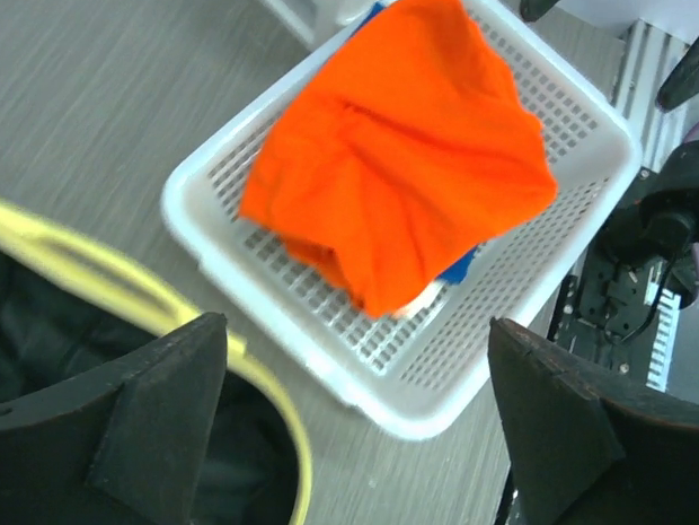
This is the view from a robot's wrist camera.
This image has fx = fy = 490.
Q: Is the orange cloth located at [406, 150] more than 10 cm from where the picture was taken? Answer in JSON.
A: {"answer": true}
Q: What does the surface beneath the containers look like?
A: A grey, wood-grain surface
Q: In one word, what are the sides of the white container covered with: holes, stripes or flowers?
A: Holes
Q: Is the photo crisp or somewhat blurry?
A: The photo is somewhat blurry.
